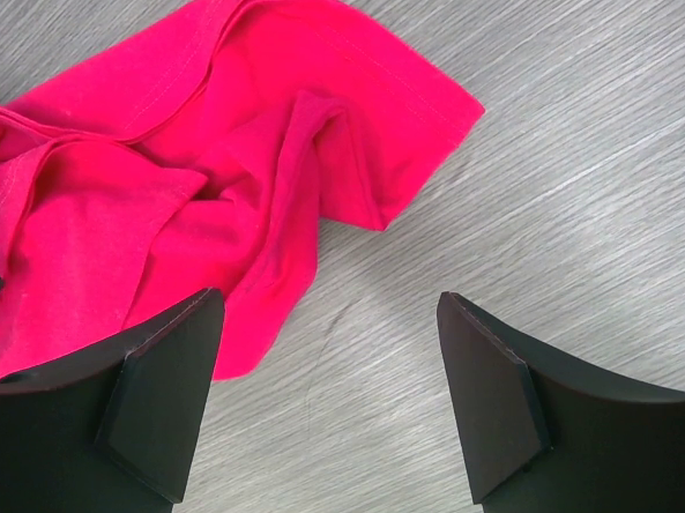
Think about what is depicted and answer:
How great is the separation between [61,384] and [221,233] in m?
0.139

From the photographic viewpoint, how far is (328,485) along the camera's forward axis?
0.290 m

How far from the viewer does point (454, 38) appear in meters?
0.217

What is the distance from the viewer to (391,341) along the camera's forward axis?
259 mm

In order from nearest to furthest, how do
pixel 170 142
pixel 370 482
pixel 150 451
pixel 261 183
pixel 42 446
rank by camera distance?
pixel 42 446 → pixel 150 451 → pixel 261 183 → pixel 170 142 → pixel 370 482

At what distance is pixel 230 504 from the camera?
308 millimetres

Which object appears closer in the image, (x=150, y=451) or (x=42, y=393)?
(x=42, y=393)

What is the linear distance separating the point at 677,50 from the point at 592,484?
0.717 feet

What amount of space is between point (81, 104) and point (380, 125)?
16.5cm

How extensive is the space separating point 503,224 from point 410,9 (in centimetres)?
11.6

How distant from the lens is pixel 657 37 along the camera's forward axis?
203mm

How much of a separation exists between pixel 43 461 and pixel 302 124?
162 mm

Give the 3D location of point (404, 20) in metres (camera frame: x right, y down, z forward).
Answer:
(0.031, -0.116, 0.219)

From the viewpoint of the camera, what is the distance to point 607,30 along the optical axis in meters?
0.205

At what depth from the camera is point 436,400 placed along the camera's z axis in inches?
10.35

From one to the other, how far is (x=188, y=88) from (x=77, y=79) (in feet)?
0.220

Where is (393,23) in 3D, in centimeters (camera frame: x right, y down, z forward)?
(2.5, -11.5, 22.0)

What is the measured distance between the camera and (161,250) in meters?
0.210

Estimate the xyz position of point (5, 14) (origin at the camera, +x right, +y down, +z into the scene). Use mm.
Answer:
(-196, -140, 255)

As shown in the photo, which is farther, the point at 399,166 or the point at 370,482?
the point at 370,482

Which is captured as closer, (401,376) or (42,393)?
(42,393)

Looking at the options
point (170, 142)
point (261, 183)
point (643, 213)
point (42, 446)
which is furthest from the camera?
point (170, 142)

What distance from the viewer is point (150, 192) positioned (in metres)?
0.222
